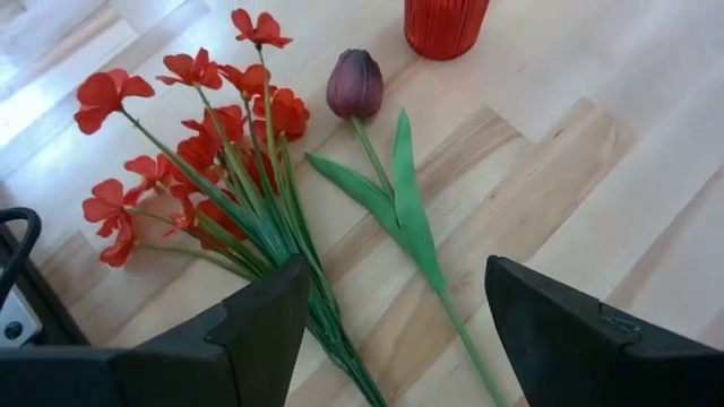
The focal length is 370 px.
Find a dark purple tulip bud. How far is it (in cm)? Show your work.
Position in the image: (355, 86)
Edges: (355, 50), (355, 115)
Apparent size = 115 − 50 = 65 px
Physical size ≈ 4.0 cm
Distance = focal length × physical size ÷ apparent size = 370 × 4.0 ÷ 65 = 22.8 cm
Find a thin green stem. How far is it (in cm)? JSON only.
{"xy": [489, 382], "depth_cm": 19.8}
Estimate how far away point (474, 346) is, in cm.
20.4
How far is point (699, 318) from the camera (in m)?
0.200
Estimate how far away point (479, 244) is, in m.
0.218
